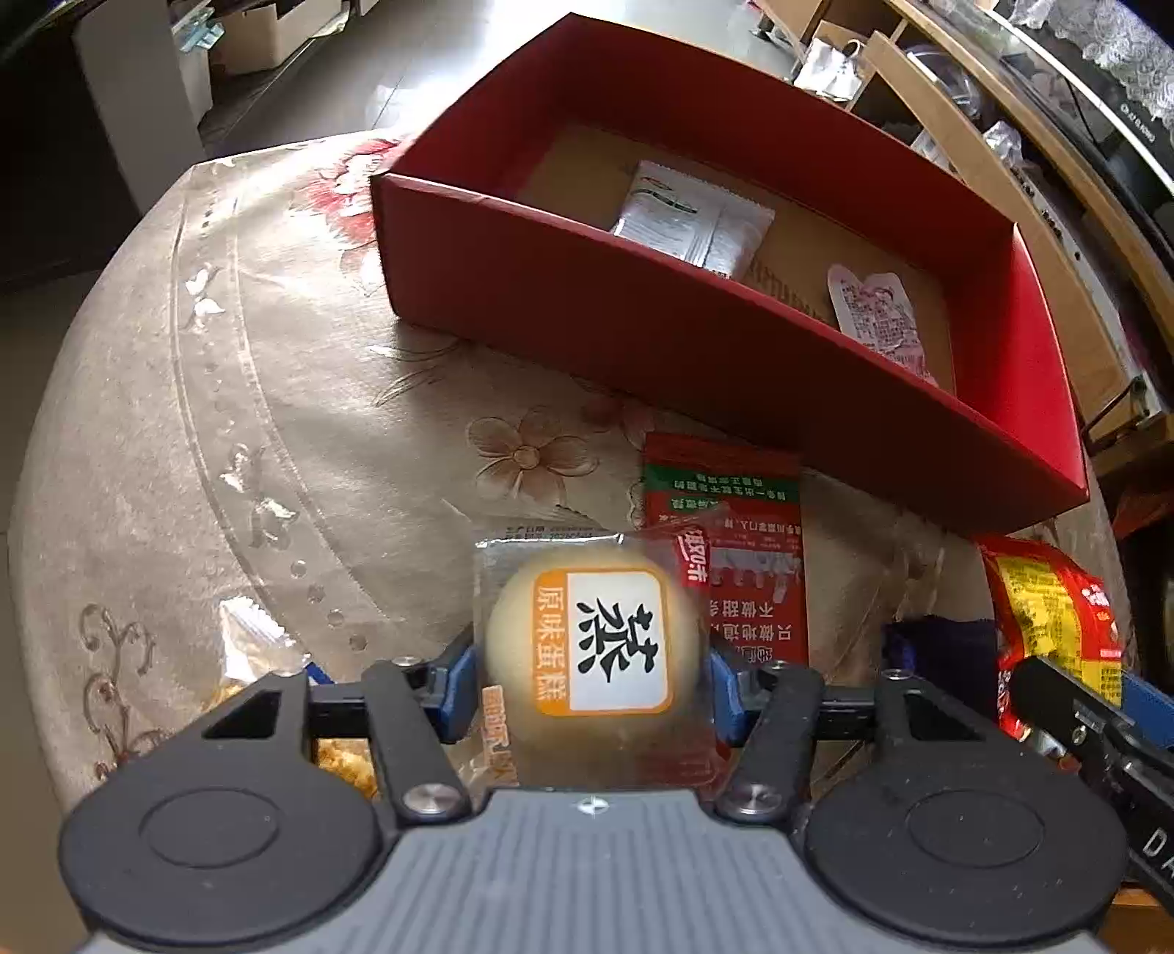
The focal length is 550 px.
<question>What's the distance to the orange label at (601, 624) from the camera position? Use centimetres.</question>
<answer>11.7 cm.</answer>
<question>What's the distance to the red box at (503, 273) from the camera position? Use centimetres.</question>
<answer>14.7 cm.</answer>
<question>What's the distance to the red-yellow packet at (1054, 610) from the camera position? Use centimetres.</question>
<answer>12.8 cm.</answer>
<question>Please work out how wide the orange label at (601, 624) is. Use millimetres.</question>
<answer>30 mm.</answer>
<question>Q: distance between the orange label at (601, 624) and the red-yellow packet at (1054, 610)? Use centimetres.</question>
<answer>14.9 cm.</answer>
